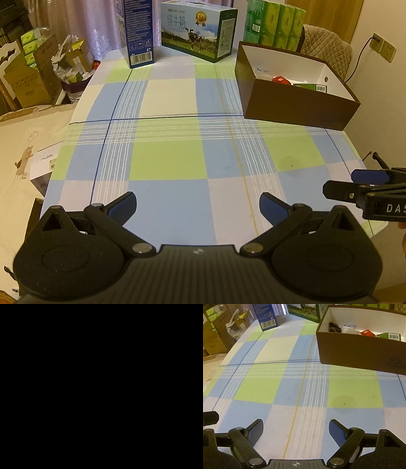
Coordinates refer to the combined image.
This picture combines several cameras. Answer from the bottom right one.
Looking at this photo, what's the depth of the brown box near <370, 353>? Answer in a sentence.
From the viewpoint of this photo, the brown box near <370, 353> is 347 millimeters away.

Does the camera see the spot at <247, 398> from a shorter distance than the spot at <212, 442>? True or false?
False

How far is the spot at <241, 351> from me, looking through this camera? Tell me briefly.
The depth of the spot at <241, 351> is 595 millimeters.

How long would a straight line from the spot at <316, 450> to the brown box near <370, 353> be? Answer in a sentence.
The spot at <316, 450> and the brown box near <370, 353> sit about 287 millimeters from each other.

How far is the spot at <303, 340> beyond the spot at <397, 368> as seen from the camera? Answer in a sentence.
How much farther the spot at <303, 340> is than the spot at <397, 368> from the camera: 206 millimeters.

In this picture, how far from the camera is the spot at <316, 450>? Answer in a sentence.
In this image, the depth of the spot at <316, 450> is roughly 274 millimeters.

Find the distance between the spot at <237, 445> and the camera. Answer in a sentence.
The estimated depth of the spot at <237, 445> from the camera is 68 millimeters.

